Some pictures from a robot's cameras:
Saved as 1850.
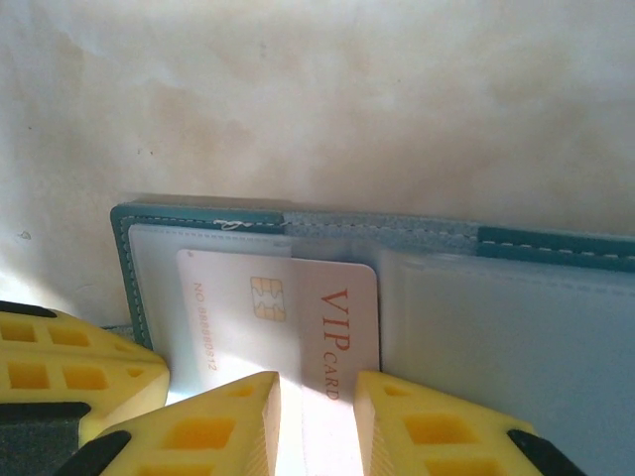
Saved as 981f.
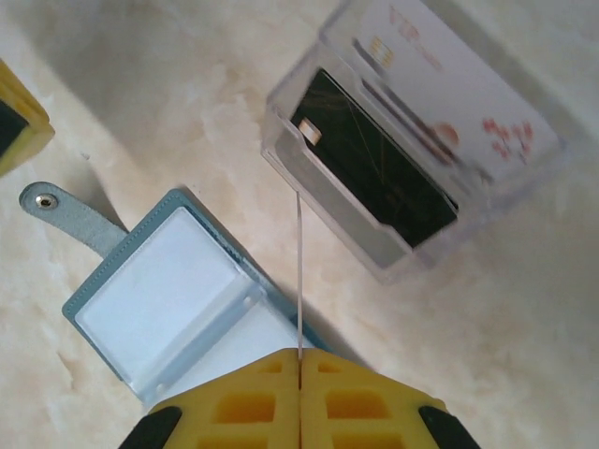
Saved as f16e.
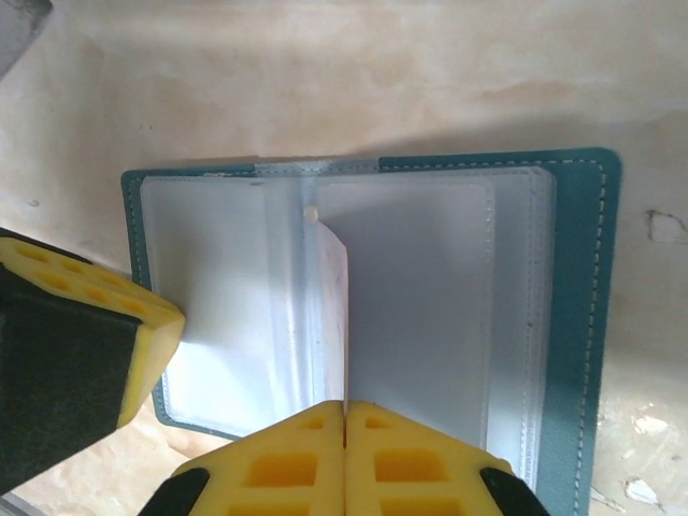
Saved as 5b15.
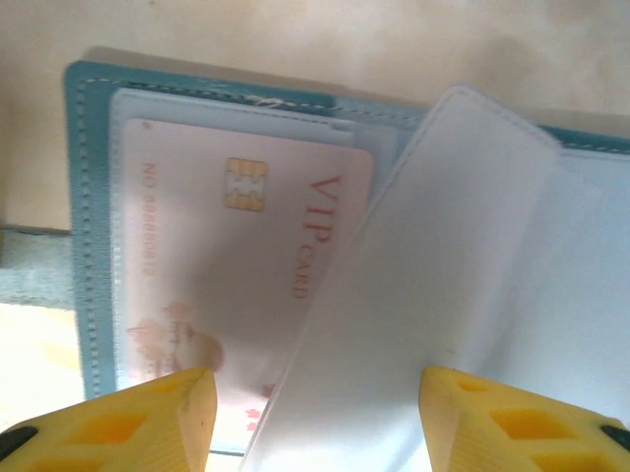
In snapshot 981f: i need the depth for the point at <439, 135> 0.166 metres.
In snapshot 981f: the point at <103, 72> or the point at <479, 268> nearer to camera The point at <479, 268>.
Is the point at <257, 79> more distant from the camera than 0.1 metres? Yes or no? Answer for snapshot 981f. Yes.
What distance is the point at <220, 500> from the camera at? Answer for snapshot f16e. 0.056 metres.
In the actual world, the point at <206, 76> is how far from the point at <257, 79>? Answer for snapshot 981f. 0.031 metres.
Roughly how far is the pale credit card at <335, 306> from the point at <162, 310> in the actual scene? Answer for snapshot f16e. 0.060 metres.
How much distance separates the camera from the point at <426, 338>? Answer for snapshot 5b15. 0.097 metres.
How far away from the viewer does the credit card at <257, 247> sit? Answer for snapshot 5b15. 0.090 metres.
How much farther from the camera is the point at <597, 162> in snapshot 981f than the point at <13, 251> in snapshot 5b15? 0.088 metres.
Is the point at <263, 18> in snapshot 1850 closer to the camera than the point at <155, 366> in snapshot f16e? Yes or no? Yes.
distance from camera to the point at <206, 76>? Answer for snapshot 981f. 0.215 metres.
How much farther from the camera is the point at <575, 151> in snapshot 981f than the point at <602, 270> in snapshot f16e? 0.081 metres.
